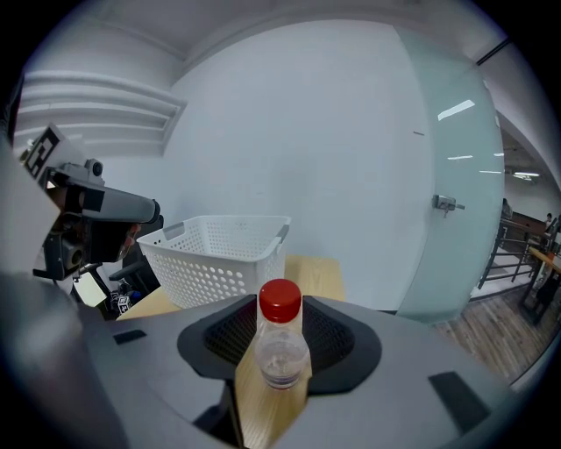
pixel (216,258) further from lens than pixel (242,126) Answer: No.
I'd like the distance from the camera to pixel (188,238). Report lengths in cm. Answer: About 40.1 cm.
Measure how far pixel (370,133) and pixel (237,293) are from each other. Report lengths in cm. Answer: About 95.1 cm.
Estimate the distance from the camera to pixel (175,151). Report lengths in cm. Answer: About 103.9 cm.
Find the distance between pixel (320,253) and the camera. Report lengths in cm. Answer: About 88.2 cm.
What depth would a depth sensor at the camera report for pixel (370,133)? Report lengths in cm. Answer: About 57.3 cm.
